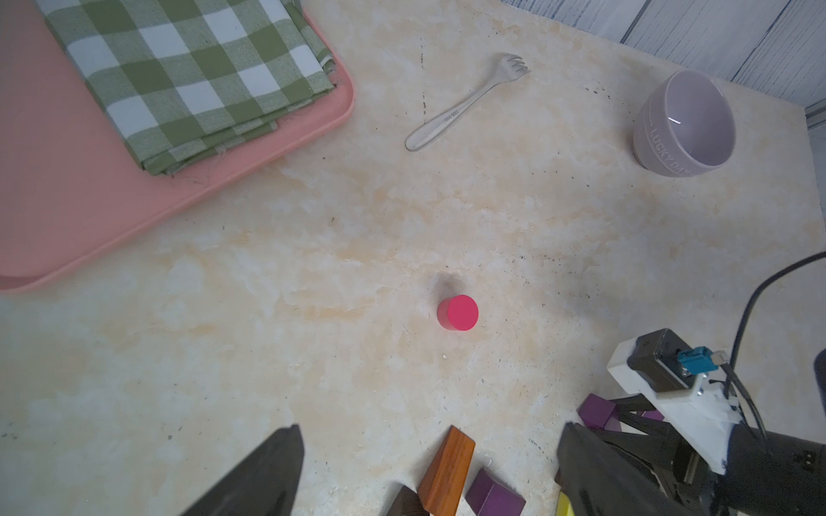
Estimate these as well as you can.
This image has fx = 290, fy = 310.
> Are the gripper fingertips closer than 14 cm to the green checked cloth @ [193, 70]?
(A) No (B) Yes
A
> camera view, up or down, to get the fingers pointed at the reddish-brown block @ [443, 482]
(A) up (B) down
B
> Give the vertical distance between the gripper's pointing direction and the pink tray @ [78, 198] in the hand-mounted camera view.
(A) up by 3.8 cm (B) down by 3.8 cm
A
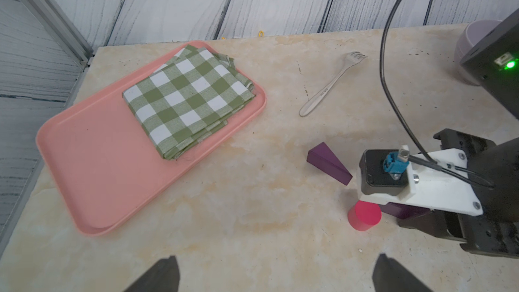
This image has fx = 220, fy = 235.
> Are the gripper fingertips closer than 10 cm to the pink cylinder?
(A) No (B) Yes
A
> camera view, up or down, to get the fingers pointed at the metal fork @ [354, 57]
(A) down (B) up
B
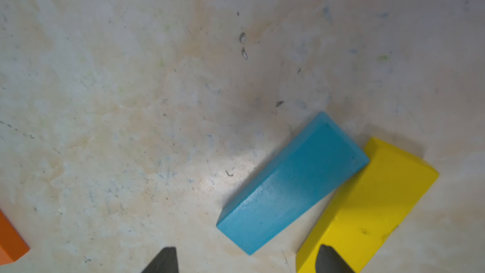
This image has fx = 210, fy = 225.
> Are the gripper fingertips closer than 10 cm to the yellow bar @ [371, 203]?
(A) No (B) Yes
B
